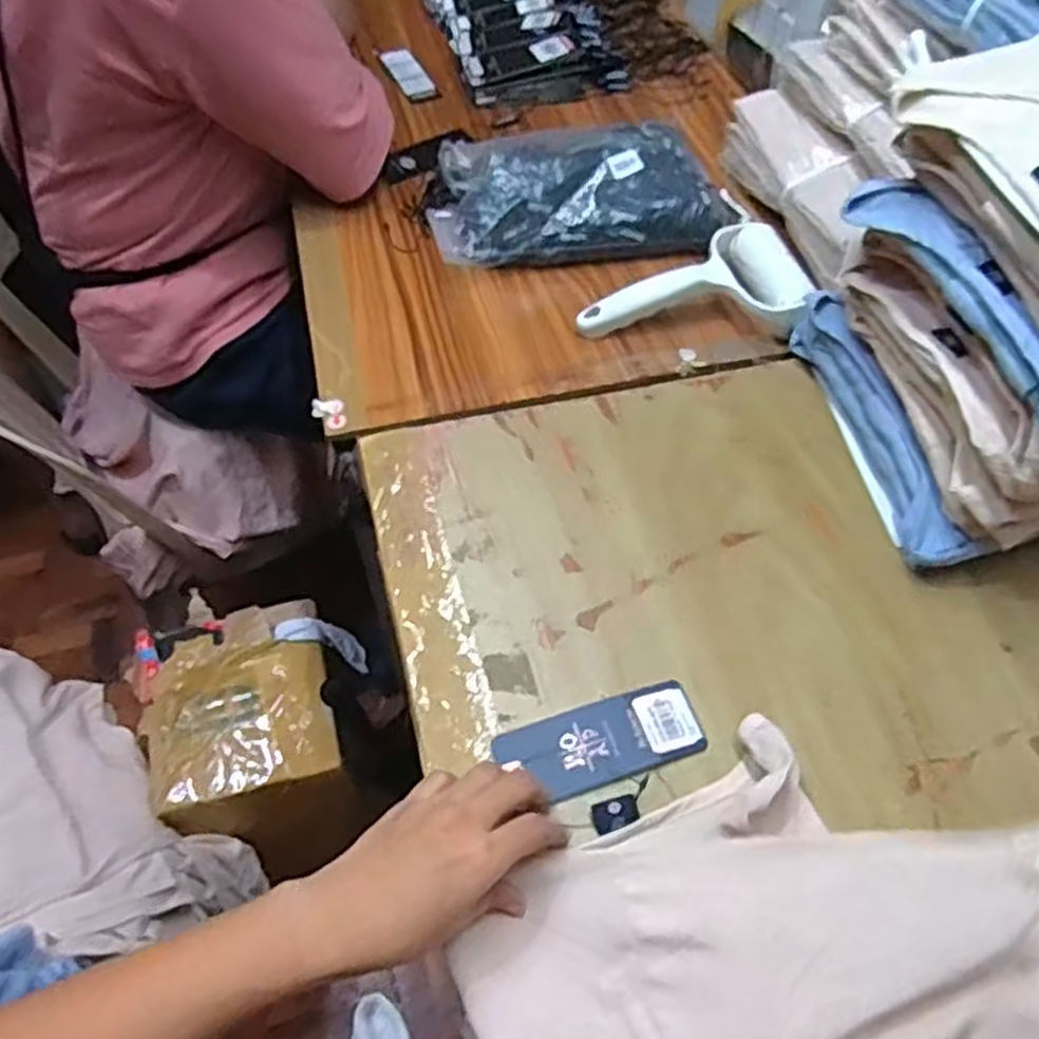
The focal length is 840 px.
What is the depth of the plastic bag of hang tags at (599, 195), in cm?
75.9
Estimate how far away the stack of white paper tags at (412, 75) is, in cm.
94.6
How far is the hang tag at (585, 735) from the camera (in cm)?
48.0
